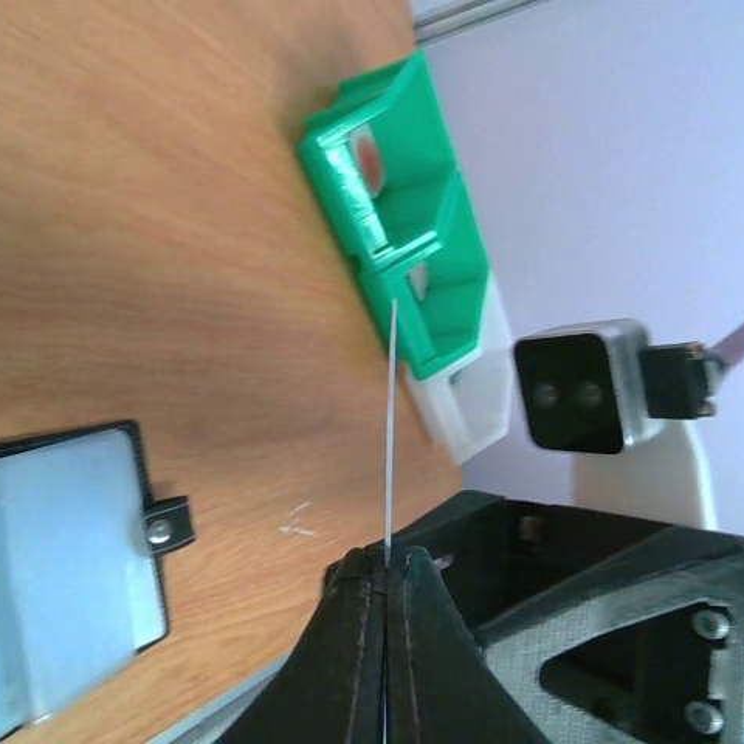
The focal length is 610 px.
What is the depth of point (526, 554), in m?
0.21
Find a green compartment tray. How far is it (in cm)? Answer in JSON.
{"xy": [409, 239], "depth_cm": 49.7}
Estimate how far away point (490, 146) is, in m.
0.80
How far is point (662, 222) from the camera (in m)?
0.70
